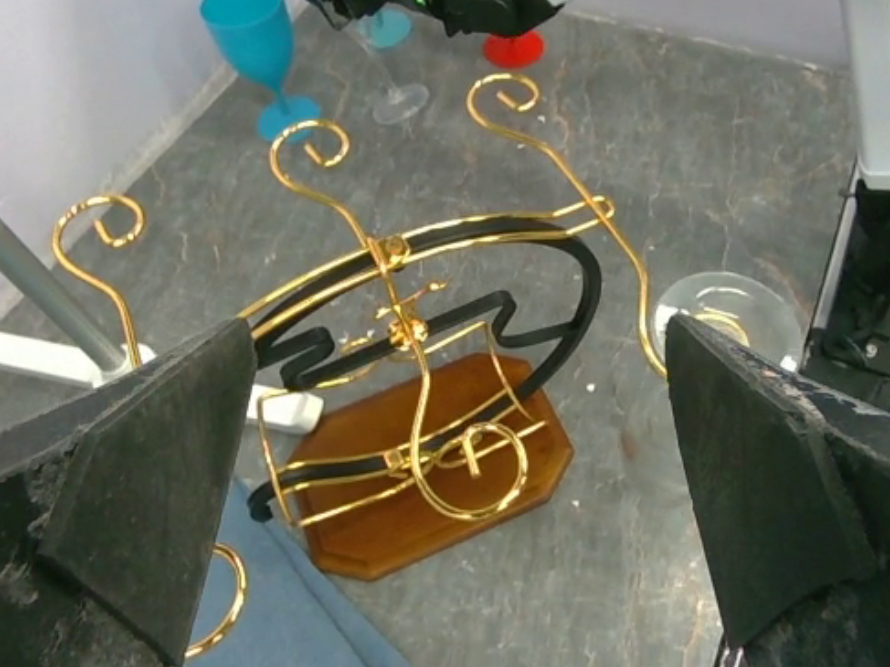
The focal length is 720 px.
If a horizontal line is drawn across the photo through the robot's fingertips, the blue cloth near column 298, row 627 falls below it.
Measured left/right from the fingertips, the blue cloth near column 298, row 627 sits 4.4 inches left.
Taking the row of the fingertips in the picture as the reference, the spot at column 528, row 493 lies below it.
